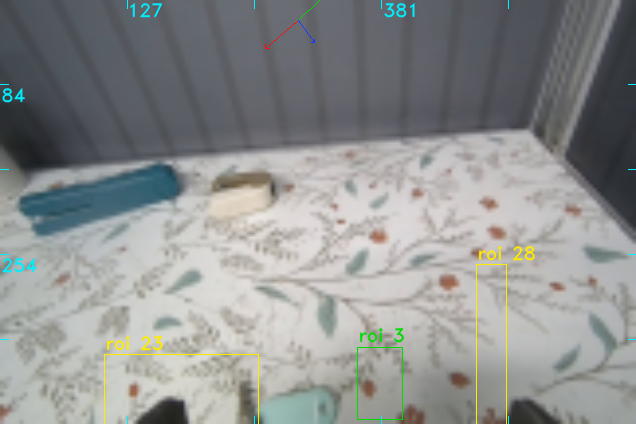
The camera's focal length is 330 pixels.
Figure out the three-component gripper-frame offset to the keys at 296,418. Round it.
left 3 cm, down 10 cm and forward 7 cm
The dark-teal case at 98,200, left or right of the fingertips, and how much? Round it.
left 26 cm
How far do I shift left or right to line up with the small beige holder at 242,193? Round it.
left 10 cm
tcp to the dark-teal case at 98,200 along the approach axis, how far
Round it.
about 26 cm
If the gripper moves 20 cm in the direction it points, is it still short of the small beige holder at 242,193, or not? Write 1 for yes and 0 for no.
1
